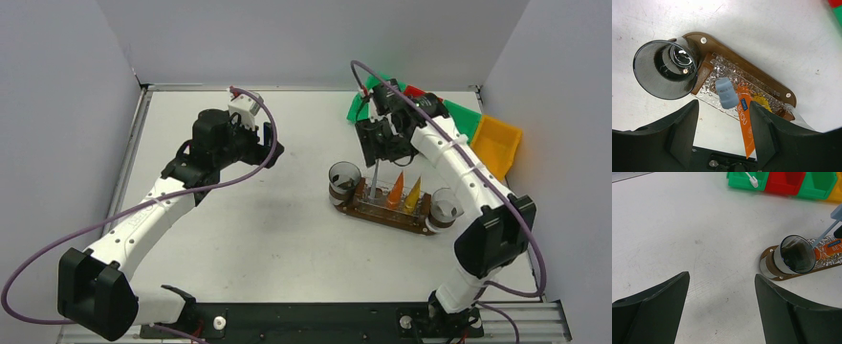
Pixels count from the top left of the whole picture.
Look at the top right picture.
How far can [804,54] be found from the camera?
0.31 metres

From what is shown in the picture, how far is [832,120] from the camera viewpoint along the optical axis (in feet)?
1.29

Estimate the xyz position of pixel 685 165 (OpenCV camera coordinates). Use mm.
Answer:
(-29, 58, 101)

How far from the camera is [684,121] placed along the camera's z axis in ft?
0.32

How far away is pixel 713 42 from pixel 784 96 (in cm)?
19.9

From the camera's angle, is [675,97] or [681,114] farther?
[675,97]

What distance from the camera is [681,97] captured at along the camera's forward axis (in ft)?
0.65

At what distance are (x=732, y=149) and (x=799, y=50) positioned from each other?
1.098ft

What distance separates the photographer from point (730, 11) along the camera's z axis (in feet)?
0.90

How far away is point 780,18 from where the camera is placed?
281 mm

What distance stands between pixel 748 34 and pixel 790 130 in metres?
0.26

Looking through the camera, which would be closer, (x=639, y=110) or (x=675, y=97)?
(x=675, y=97)

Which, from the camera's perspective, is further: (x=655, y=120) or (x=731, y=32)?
(x=655, y=120)

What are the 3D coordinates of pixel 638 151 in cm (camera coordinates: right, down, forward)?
(-3.3, 2.5, 5.2)

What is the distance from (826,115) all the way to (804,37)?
0.762 ft

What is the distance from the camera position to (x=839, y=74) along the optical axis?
33.4cm

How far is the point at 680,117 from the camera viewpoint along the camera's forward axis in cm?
9.5

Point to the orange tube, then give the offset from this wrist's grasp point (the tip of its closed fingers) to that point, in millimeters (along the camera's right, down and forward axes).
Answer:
(744, 121), offset (29, 34, 57)

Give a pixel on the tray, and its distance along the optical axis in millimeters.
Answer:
(711, 44), 276 millimeters
